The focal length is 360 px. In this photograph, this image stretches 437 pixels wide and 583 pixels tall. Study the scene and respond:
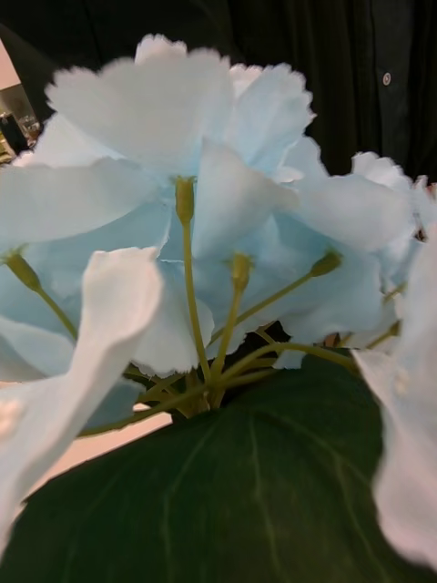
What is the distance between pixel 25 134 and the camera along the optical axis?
2167 millimetres
